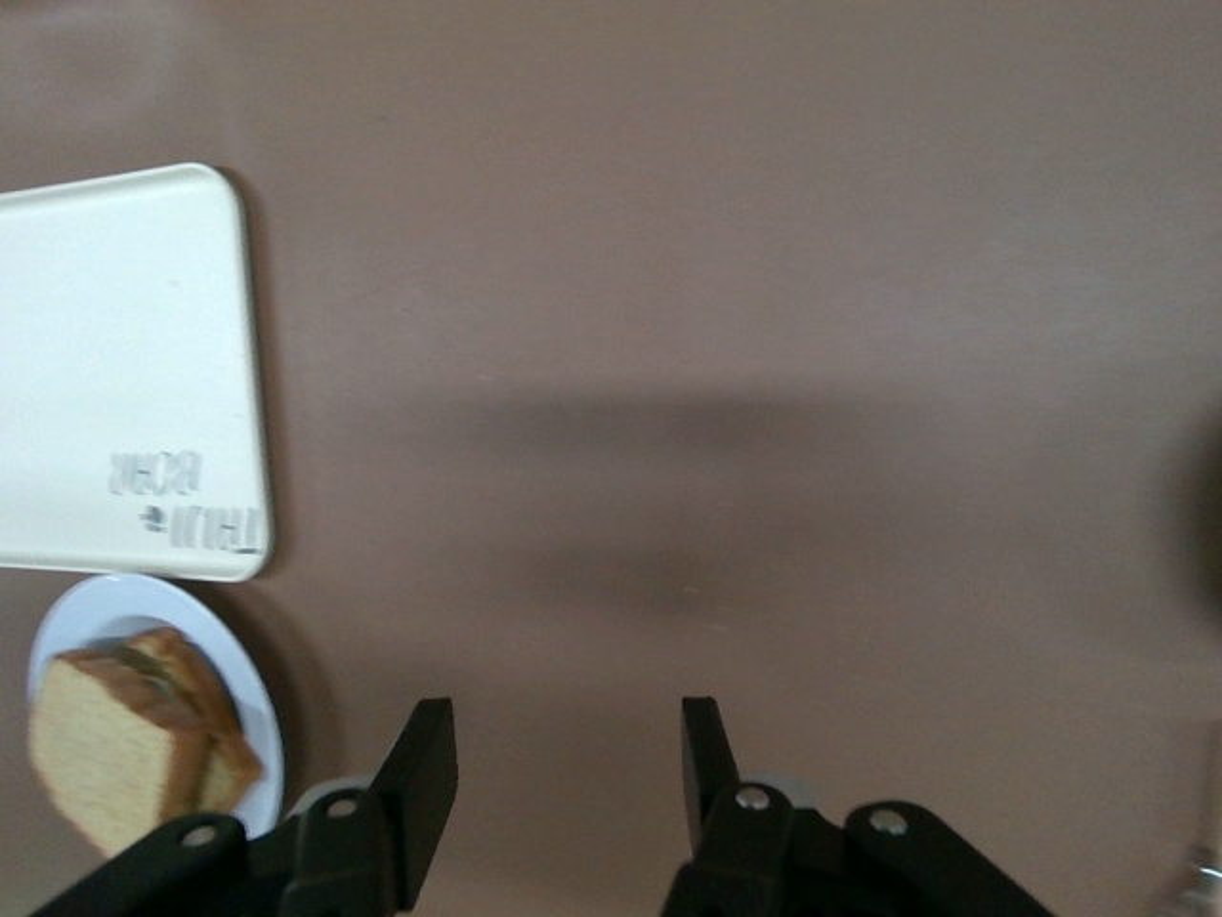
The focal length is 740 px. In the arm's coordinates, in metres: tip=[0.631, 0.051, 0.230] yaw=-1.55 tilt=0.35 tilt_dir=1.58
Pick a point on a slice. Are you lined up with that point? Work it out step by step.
Slice: pixel (117, 744)
Spot straight below the gripper: (742, 528)
Offset right in the image ~ -0.366 m
Offset up in the image ~ -0.137 m
Image right, in the arm's axes = (cos(yaw), sin(yaw)) = (cos(-1.55), sin(-1.55)) = (0.021, -1.000)
Image up, in the arm's axes = (-sin(yaw), cos(yaw)) = (1.000, 0.021)
Move = offset right * image right + offset up * image up = -0.366 * (0.021, -1.000) + (-0.137) * (1.000, 0.021) = (-0.145, 0.363) m
Target = tip + move = (0.631, 0.051) + (-0.145, 0.363) = (0.486, 0.414) m
Distance to move = sqrt((-0.145)**2 + 0.363**2) = 0.391 m
Lined up (within 0.02 m)? 0.391 >= 0.02, so no
